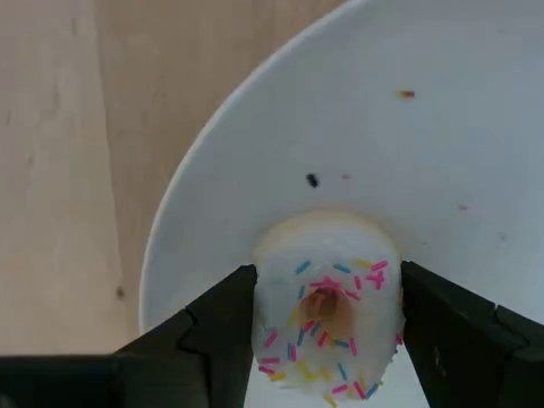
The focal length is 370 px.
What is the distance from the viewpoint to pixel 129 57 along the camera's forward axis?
0.102m

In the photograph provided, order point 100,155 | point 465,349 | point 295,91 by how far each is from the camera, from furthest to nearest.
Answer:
point 100,155 → point 295,91 → point 465,349

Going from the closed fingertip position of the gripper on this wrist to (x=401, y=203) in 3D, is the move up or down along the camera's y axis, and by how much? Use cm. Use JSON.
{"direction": "up", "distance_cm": 2.0}

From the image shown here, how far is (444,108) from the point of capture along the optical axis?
9.6 centimetres

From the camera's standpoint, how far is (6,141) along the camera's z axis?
114 mm

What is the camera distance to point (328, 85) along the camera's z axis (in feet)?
0.307

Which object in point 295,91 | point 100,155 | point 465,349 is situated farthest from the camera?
point 100,155

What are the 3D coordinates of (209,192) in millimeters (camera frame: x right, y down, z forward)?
(-16, -3, 97)

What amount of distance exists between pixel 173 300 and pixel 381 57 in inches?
3.43

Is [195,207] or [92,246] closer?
[195,207]

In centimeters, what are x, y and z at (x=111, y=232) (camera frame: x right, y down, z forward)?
(-5.2, 0.9, 12.2)

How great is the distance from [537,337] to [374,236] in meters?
0.043

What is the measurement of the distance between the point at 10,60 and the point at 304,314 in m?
0.107

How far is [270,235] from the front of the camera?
0.100 metres

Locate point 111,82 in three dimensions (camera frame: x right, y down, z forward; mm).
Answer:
(-45, -34, 105)

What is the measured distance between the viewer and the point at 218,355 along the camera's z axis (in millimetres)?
66

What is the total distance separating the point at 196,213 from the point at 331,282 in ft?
0.130

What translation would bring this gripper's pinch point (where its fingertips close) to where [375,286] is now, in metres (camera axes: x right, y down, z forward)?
(0.011, 0.000, -0.018)

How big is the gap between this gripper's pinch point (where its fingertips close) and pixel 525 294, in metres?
0.066

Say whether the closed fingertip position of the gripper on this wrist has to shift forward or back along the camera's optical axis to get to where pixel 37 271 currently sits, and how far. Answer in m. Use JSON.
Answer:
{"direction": "forward", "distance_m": 0.021}

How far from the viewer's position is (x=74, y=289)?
0.429 feet

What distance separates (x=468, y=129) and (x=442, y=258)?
39 mm

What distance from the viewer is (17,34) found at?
0.338 ft

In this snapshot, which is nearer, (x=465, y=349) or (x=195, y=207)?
(x=465, y=349)

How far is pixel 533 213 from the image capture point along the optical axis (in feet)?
0.338

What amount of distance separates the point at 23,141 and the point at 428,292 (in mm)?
121
